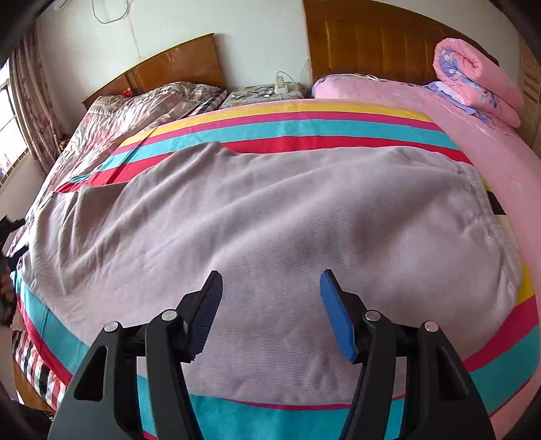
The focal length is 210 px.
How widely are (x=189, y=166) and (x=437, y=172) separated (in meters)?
0.311

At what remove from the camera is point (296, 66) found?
1150 mm

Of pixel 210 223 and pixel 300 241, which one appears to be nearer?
pixel 300 241

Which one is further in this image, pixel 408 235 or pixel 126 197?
pixel 126 197

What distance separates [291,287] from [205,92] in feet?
4.715

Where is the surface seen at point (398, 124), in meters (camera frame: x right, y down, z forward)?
(0.234, -0.186, 0.306)

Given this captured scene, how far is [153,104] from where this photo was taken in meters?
0.996

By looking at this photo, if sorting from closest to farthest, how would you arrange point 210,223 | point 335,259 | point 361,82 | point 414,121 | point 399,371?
point 399,371 < point 335,259 < point 210,223 < point 414,121 < point 361,82

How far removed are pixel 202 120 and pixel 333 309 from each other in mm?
457

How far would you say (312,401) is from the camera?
0.100 metres

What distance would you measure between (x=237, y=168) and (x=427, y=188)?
0.221 m

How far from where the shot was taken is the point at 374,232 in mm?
159

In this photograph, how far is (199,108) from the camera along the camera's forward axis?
3.416 feet

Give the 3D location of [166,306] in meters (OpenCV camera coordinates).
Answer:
(-0.092, 0.072, 0.157)

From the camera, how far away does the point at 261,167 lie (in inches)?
9.59

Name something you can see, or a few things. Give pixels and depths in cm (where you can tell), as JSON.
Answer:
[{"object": "rolled pink quilt", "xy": [480, 81]}, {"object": "pants", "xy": [271, 217], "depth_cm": 19.1}, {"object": "striped blanket", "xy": [287, 129], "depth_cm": 31.7}, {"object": "pink sheet", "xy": [440, 112]}, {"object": "nightstand", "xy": [260, 93], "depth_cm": 112.5}]

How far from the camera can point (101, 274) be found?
187 millimetres

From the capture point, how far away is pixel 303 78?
1220 mm
